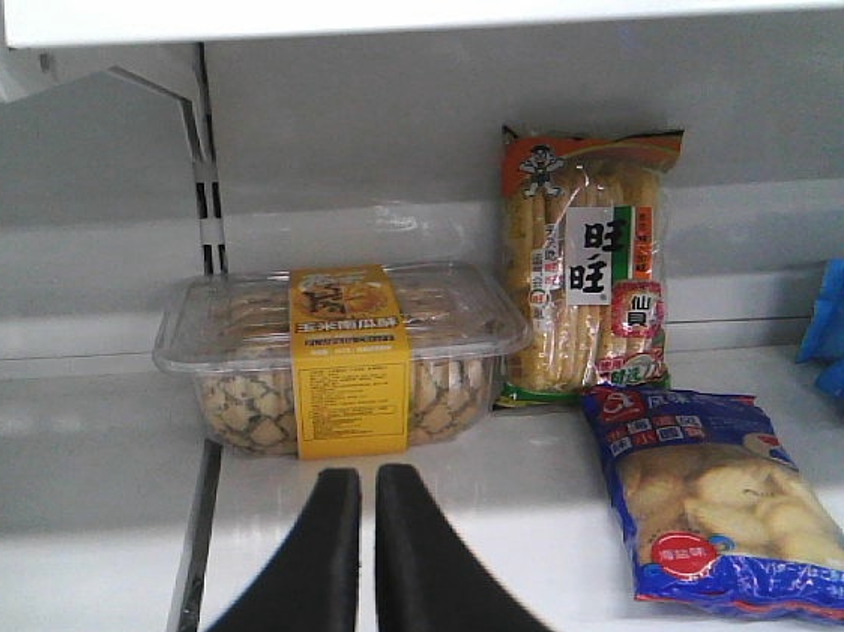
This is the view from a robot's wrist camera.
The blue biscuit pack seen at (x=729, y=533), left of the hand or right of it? right
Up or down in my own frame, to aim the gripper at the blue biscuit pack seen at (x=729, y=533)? down
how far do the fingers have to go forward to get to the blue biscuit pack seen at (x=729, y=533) 21.0 cm
